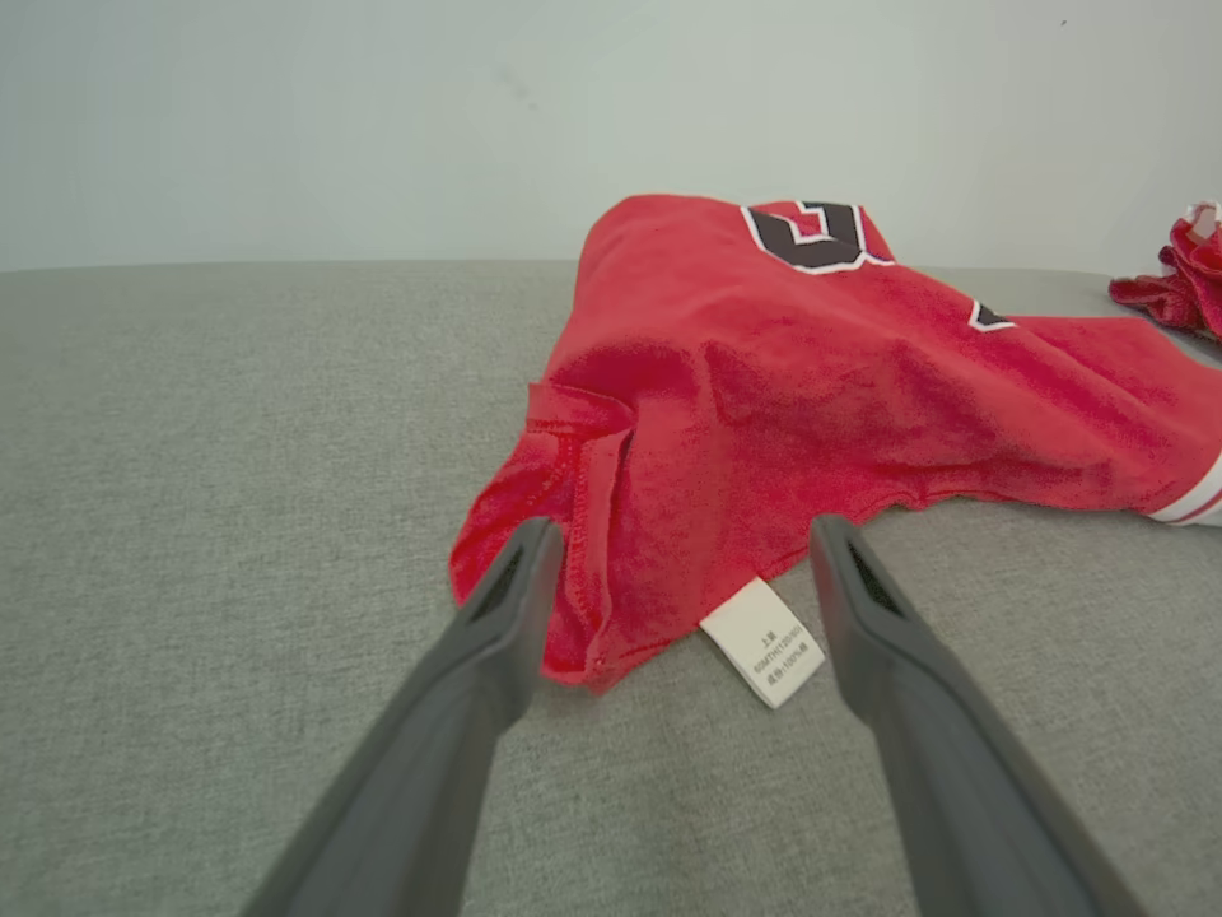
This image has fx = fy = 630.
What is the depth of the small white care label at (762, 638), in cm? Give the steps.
Real size ≈ 3.0 cm
Opposite edges: (729, 599), (801, 685)
Size in the image = sqrt((801 - 729)^2 + (685 - 599)^2) = 112 px
Depth = focal length * real size / size in the image = 630 * 3.0 / 112 = 16.9 cm
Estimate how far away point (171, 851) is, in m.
0.125
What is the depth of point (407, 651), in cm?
16.4
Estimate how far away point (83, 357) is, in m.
0.253
